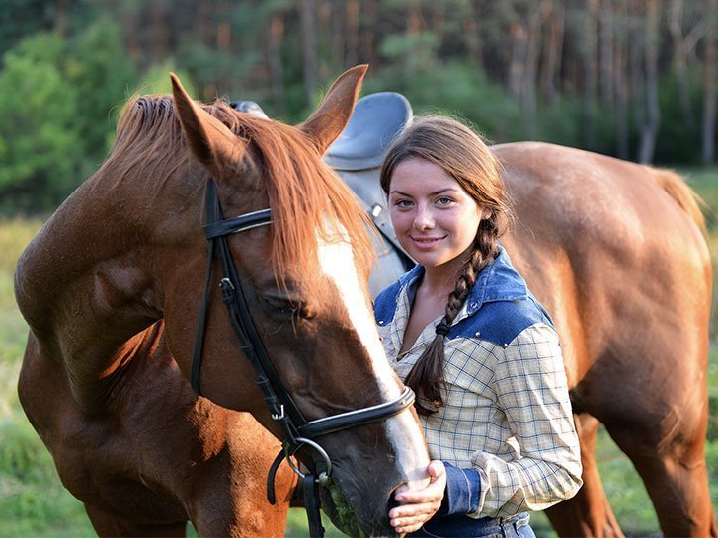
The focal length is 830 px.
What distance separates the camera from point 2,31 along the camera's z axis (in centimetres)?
2917

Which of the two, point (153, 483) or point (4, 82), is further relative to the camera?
point (4, 82)

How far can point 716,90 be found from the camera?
100 feet

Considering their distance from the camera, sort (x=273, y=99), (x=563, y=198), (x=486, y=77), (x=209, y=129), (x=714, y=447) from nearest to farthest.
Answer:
(x=209, y=129) → (x=563, y=198) → (x=714, y=447) → (x=273, y=99) → (x=486, y=77)

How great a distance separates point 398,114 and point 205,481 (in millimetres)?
1935

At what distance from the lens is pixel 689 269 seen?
3476 mm

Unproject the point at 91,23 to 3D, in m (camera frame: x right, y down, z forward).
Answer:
(-9.64, -8.86, 29.66)

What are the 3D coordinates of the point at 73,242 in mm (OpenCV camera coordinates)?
(-742, -69, 2142)

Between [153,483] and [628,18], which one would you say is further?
[628,18]

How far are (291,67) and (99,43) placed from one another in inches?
298

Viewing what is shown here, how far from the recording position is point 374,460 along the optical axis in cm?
173

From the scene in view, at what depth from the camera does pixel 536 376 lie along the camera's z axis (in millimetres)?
1798

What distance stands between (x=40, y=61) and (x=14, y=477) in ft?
76.2

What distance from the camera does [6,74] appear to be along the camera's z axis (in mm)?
24111

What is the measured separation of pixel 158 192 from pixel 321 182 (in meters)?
0.41

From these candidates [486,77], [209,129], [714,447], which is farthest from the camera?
[486,77]

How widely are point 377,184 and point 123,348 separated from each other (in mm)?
1477

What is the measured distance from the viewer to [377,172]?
3.51 m

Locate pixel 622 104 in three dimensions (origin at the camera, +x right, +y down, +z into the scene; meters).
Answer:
(10.00, -6.26, 31.42)

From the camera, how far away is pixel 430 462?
1736 mm

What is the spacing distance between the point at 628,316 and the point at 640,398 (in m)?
0.33

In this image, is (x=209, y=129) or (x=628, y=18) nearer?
(x=209, y=129)

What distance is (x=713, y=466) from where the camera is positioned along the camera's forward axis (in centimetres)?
563
